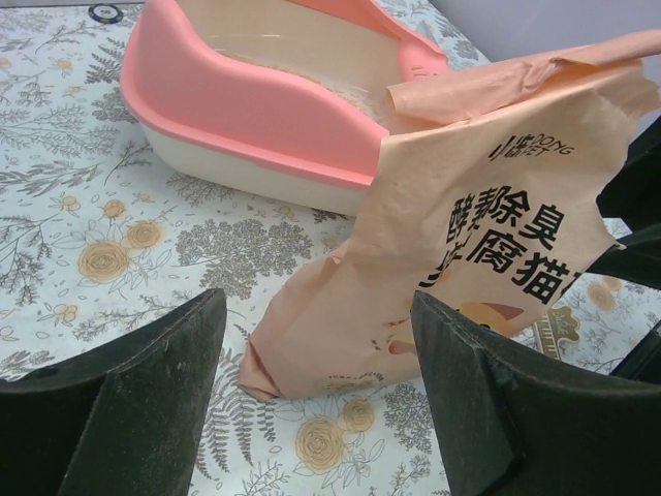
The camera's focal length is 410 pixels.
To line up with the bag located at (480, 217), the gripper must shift right.
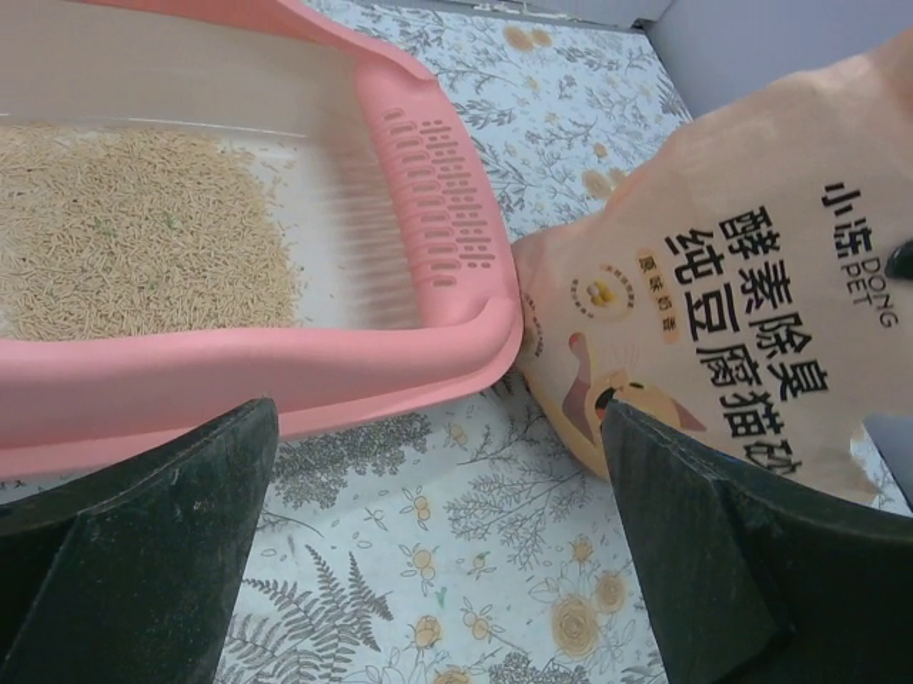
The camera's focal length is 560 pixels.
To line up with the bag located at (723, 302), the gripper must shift right.
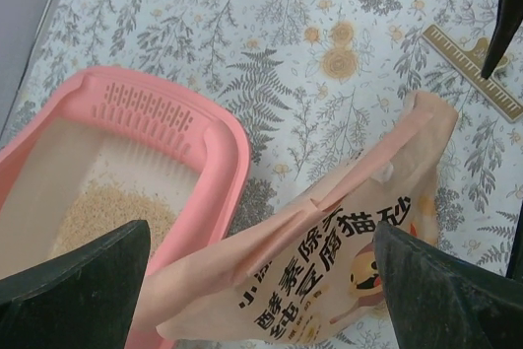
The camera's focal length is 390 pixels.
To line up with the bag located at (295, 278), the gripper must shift right.
